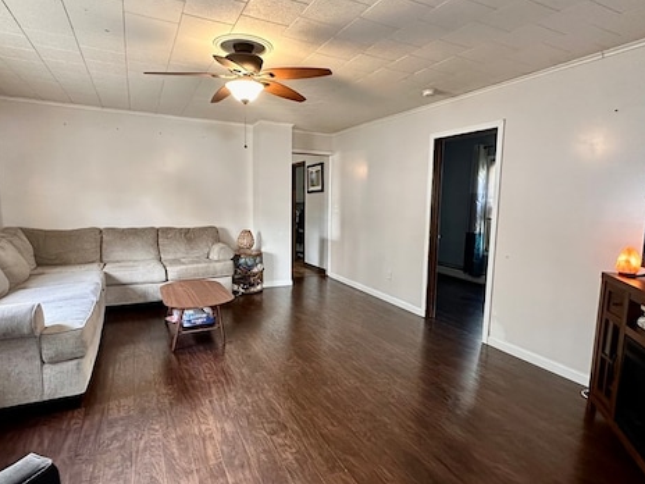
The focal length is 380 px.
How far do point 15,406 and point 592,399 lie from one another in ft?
11.6

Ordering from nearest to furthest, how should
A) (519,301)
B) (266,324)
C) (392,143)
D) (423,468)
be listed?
(423,468)
(519,301)
(266,324)
(392,143)

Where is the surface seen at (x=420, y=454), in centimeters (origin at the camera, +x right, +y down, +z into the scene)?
(52, 113, 196)

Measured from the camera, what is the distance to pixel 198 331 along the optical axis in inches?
141

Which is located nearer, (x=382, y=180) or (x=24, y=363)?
(x=24, y=363)

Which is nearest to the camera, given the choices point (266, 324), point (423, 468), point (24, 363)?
point (423, 468)

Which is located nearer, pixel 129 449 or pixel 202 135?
pixel 129 449

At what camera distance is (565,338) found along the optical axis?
2.88 metres

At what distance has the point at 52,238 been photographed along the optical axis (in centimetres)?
457

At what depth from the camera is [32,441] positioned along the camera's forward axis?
2.03 meters

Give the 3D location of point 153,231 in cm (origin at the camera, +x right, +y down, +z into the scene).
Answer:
(-228, -14, 514)

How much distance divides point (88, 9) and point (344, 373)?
2.89 m

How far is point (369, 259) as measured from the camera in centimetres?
541

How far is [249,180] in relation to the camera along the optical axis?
5.83 metres

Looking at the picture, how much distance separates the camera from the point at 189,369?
293 cm

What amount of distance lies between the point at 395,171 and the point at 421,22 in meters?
2.59

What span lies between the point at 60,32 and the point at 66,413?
2.50 m

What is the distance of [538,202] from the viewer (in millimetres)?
3095

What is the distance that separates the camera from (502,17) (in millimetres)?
2175

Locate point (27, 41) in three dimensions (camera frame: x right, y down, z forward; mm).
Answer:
(-2134, -1450, 2793)

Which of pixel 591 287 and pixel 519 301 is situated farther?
pixel 519 301

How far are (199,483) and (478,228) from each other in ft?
18.1

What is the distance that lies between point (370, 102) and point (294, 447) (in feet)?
11.3
